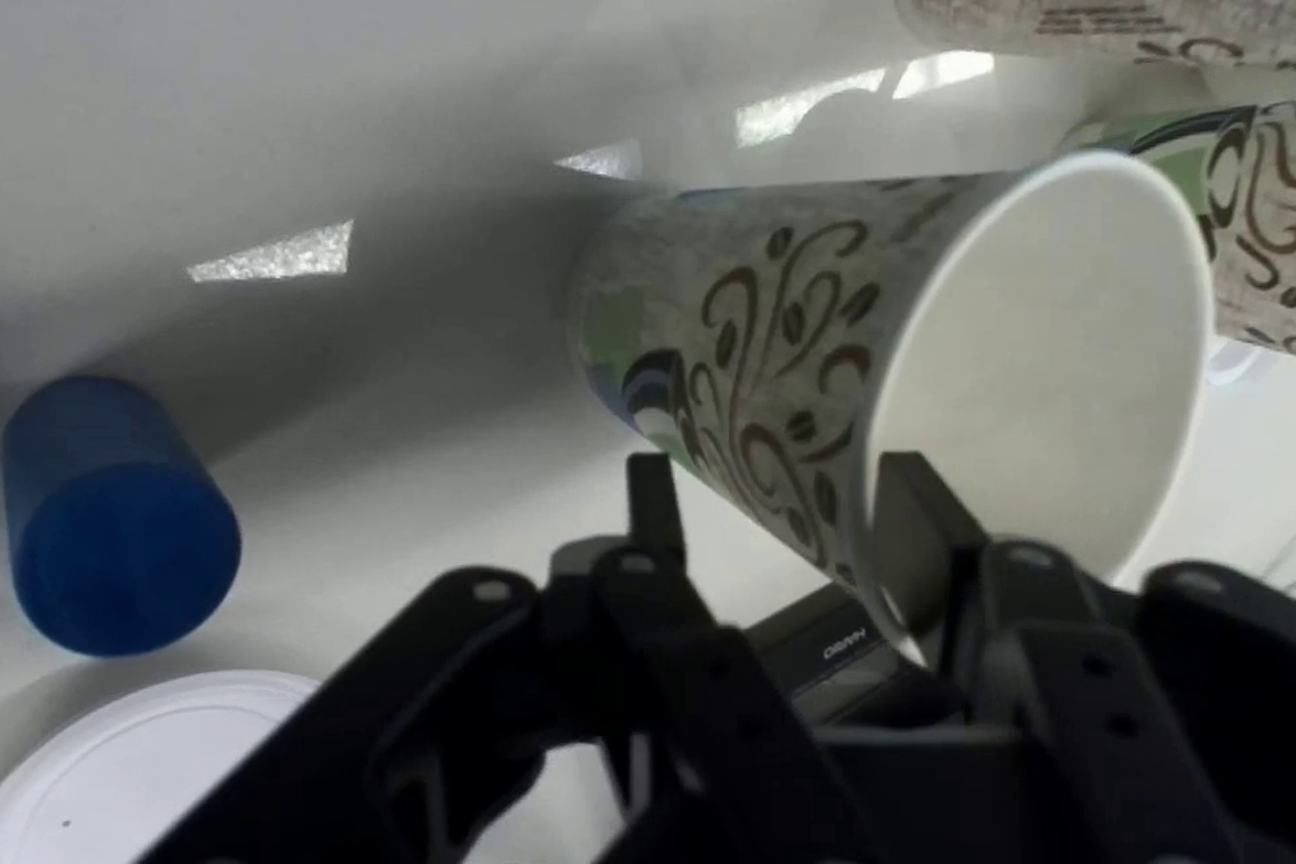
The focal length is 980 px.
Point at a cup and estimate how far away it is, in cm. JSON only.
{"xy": [958, 318], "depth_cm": 19.9}
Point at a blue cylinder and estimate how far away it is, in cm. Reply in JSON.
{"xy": [123, 525], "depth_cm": 13.6}
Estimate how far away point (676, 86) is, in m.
0.24
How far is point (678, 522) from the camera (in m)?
0.14
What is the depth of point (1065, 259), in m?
0.18
